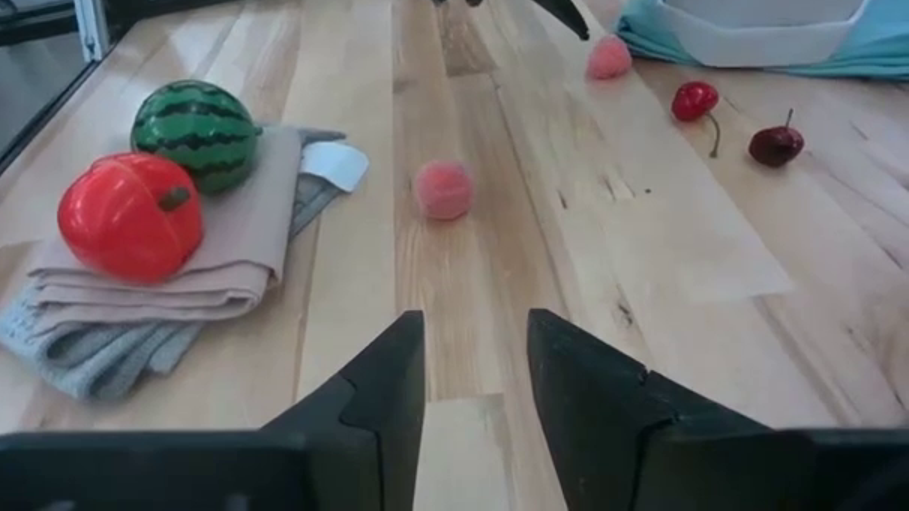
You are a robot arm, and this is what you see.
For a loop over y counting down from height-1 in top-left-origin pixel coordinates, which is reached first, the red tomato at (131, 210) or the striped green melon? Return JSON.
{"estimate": "the red tomato"}
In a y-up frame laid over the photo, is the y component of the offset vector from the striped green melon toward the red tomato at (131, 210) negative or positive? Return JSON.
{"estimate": "negative"}
